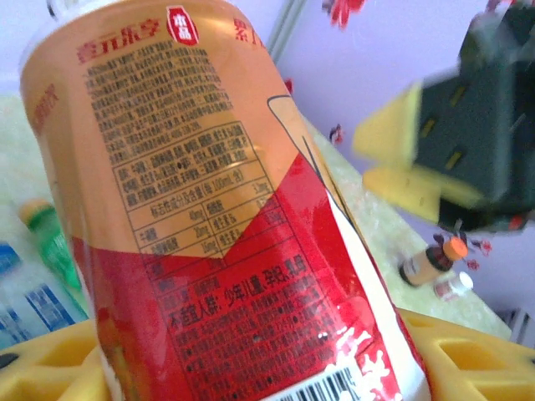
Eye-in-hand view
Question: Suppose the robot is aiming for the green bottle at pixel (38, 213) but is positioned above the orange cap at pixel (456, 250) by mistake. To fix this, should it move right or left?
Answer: left

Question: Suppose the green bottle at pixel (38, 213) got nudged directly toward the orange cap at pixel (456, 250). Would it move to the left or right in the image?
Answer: right

